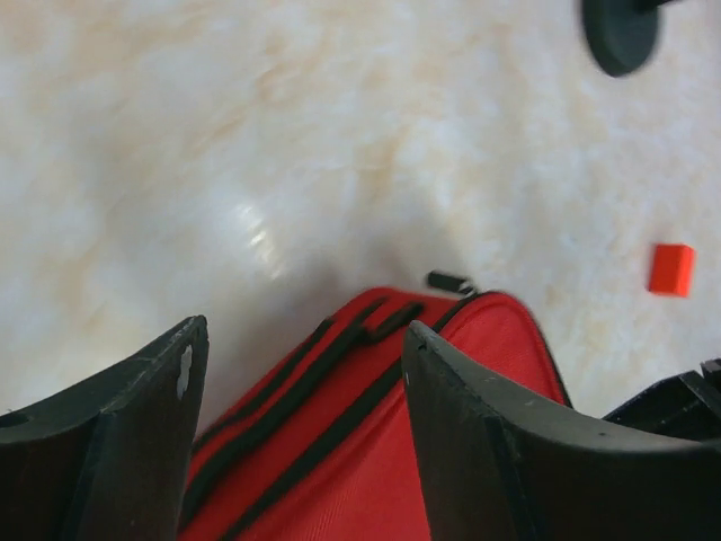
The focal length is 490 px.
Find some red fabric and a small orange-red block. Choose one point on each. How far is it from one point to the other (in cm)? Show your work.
Red fabric: pixel (354, 500), depth ~ 20.8 cm
Small orange-red block: pixel (673, 267), depth ~ 48.0 cm
Offset in the image plane ~ 36.3 cm
Depth offset = 48.0 - 20.8 = 27.2 cm
Distance = sqrt(offset in the image plane**2 + depth offset**2) = sqrt(36.3**2 + 27.2**2) = 45.4 cm
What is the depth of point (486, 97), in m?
0.366
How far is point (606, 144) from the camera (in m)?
0.445
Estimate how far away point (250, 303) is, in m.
0.282
